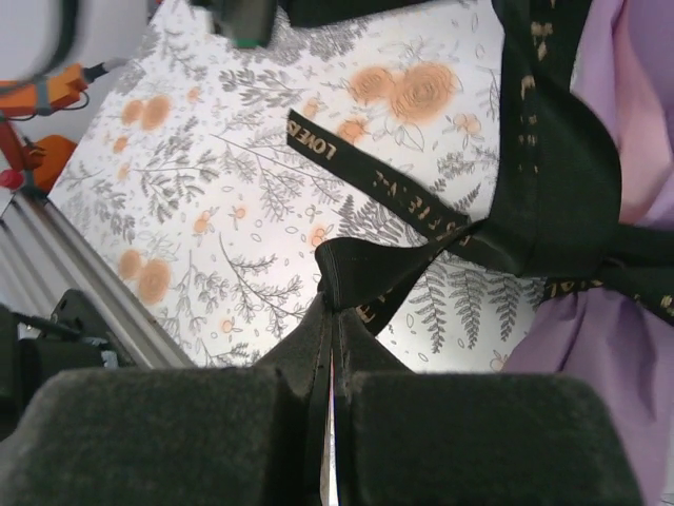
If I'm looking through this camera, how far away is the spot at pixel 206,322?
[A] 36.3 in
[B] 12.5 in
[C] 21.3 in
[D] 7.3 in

B

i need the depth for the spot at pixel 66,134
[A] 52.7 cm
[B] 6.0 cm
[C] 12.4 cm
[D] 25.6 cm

A

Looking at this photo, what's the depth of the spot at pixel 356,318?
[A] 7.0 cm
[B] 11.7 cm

B

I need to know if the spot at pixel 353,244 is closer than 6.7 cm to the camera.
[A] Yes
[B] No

B

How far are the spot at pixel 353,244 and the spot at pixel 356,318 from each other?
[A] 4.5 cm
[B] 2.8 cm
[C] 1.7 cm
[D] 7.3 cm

A

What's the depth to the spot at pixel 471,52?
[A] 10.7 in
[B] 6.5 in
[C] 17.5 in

A

